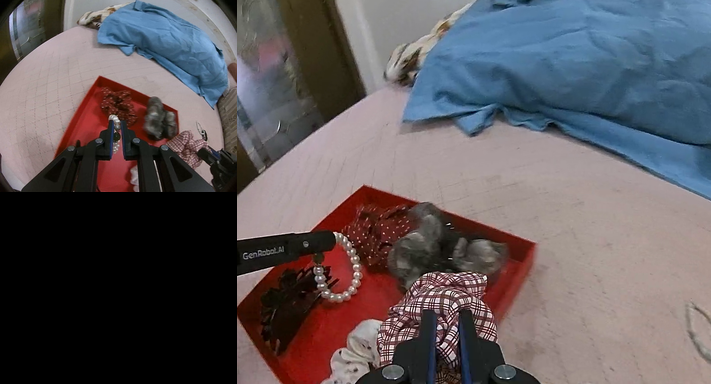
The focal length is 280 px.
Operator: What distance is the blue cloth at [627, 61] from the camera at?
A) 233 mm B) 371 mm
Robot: B
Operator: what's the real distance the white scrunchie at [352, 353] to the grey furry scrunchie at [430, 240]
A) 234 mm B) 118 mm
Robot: B
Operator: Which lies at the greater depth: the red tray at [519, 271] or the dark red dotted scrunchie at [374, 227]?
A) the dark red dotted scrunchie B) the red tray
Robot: A
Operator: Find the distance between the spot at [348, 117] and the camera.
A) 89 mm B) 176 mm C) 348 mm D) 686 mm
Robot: D
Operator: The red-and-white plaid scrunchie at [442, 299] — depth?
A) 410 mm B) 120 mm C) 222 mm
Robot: B
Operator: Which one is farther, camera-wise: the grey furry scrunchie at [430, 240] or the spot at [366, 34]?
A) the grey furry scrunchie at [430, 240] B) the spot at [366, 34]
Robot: B
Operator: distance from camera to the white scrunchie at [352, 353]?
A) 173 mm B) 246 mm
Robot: A
